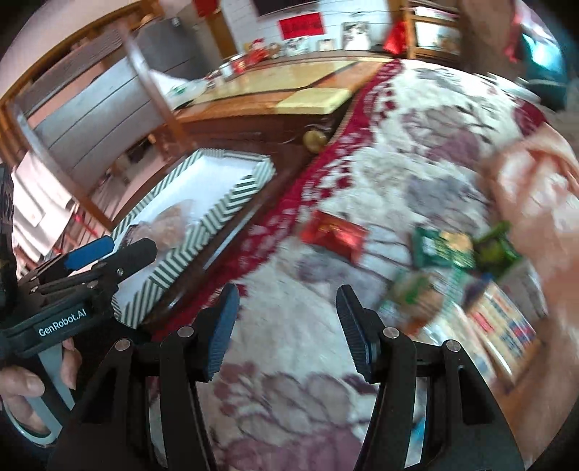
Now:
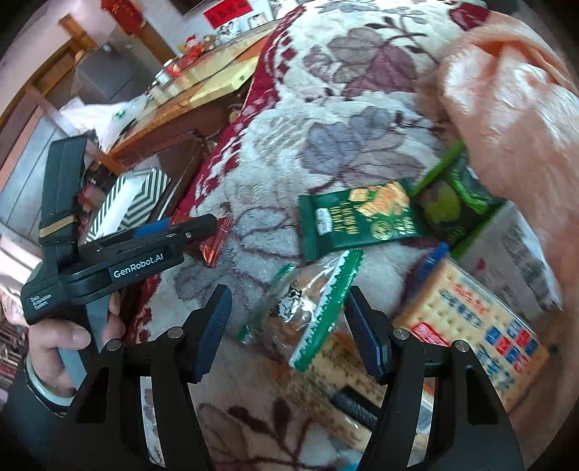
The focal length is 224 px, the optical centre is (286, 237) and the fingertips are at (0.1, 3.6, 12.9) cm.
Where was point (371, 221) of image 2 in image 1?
[453, 253]
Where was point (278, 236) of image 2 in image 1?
[394, 248]
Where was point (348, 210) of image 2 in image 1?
[441, 243]
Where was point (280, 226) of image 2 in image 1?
[396, 242]
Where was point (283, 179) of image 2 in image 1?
[396, 210]
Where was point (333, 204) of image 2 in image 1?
[433, 237]
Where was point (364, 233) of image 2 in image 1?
[450, 259]
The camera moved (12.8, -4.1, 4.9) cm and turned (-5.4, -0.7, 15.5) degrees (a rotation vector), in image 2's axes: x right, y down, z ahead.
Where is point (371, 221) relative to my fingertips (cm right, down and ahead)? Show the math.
Match in image 1: (453, 253)
Lens distortion: too large to triangulate
Depth: about 14.7 cm
Right of the camera: about 5.9 cm
Down from the camera: about -1.1 cm
From the fingertips = (right, down, depth) - fingertips = (5.9, -1.1, 14.7) - (0.1, 3.6, 12.9) = (5.8, -4.7, 1.8) cm
Between the fingers? no
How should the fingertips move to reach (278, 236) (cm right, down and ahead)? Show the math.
Match in image 1: (394, 248)
Lens distortion: too large to triangulate
Depth: about 18.1 cm
Right of the camera = (x - centre x) * depth / focal length = (278 - 286) * 18.1 / 224 = -0.6 cm
Down from the camera = (y - centre y) * depth / focal length = (236 - 237) * 18.1 / 224 = -0.1 cm
From the fingertips = (right, down, depth) - fingertips = (-0.6, -0.1, 18.1) - (0.1, 3.6, 12.9) = (-0.7, -3.7, 5.2) cm
Between the fingers? no
